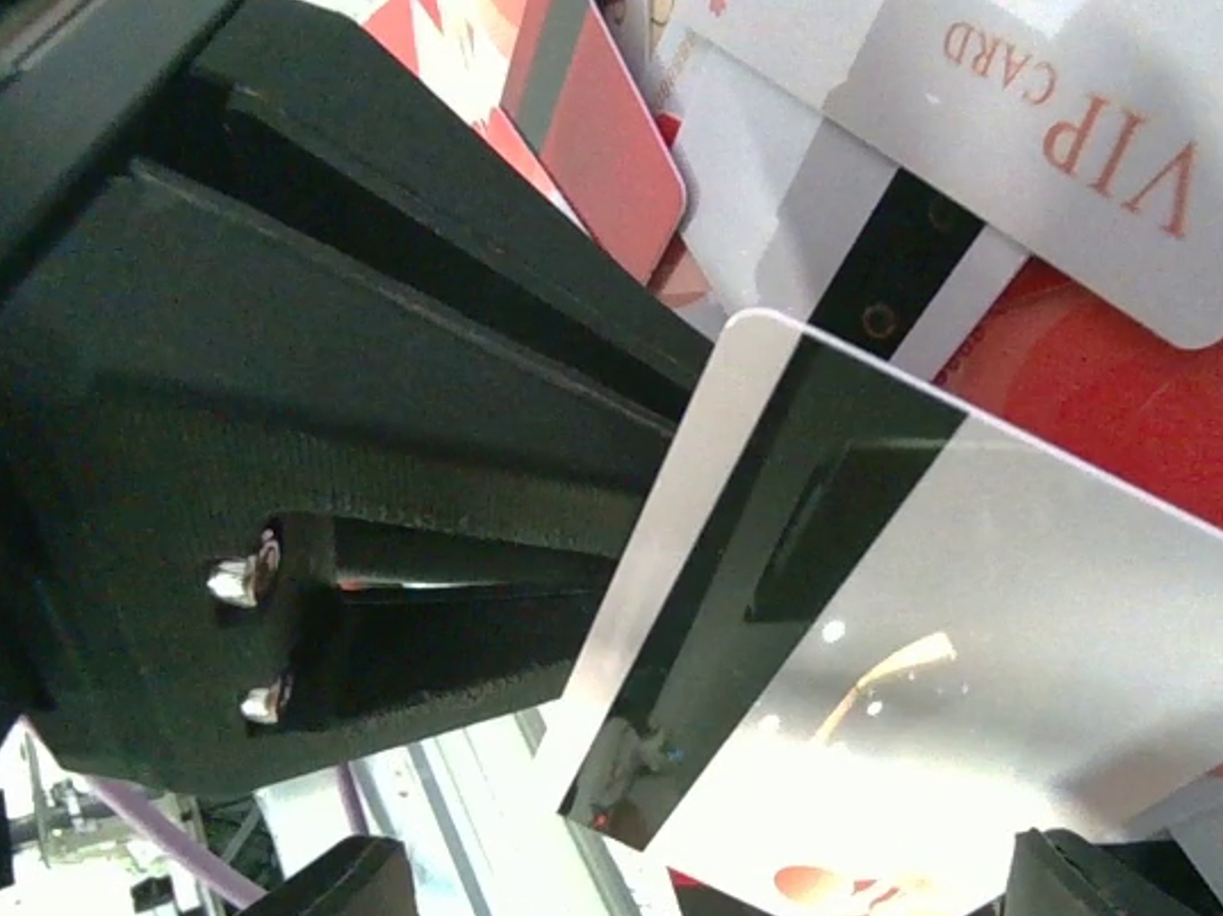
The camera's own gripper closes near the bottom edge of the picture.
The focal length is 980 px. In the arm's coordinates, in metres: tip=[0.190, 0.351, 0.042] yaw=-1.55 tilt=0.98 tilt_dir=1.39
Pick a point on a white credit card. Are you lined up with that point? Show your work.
White credit card: at (1121, 112)
Spot straight below the gripper: (800, 852)
Gap right in the picture ≈ 0.015 m
Gap up in the picture ≈ 0.070 m
Picture right, in the arm's axes = (cos(yaw), sin(yaw)) = (cos(-1.55), sin(-1.55)) = (0.021, -1.000)
Picture up, in the arm's axes = (-sin(yaw), cos(yaw)) = (1.000, 0.021)
Move = gap right × picture right + gap up × picture up = 0.015 × (0.021, -1.000) + 0.070 × (1.000, 0.021) = (0.070, -0.014) m
New position = tip + move = (0.190, 0.351) + (0.070, -0.014) = (0.260, 0.337) m
Length of the move = √(0.070² + (-0.014)²) = 0.071 m
Lined up (within 0.02 m)? 0.071 ≥ 0.02, so no
